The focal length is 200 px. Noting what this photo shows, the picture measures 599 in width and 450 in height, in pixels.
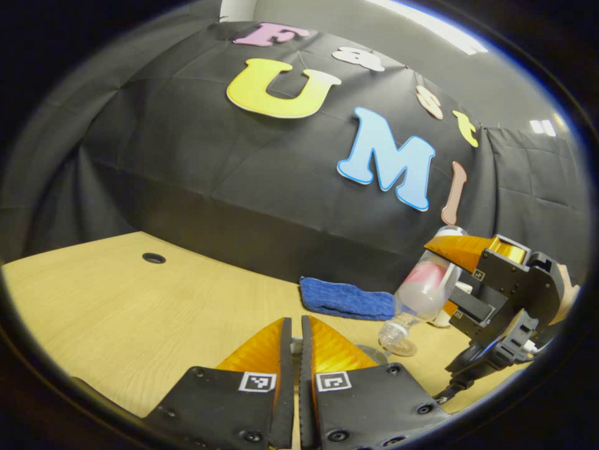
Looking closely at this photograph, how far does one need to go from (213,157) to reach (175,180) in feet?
0.415

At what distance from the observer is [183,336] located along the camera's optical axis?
183 mm

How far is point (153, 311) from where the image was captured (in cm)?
20.1

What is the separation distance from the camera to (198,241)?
0.508 m

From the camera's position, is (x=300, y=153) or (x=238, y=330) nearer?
(x=238, y=330)

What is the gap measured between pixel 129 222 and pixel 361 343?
711 mm

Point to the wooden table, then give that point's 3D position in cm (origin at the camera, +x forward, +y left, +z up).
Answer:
[143, 312], at (18.6, 21.3, -13.5)

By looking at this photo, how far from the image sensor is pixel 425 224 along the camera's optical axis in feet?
2.138

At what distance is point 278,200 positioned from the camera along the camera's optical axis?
532 mm

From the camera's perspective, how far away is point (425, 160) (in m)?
0.630

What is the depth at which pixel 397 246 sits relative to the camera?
62.7 centimetres

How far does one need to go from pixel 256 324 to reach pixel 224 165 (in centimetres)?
43.7

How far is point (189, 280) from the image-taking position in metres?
0.351

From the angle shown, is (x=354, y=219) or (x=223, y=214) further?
(x=354, y=219)

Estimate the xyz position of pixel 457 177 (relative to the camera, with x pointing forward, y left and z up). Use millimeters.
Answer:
(682, -723, 252)

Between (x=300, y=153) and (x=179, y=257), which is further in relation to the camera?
(x=300, y=153)

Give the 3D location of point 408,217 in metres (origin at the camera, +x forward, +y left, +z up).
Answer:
(0.626, -0.381, 0.031)

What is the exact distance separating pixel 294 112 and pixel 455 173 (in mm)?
747
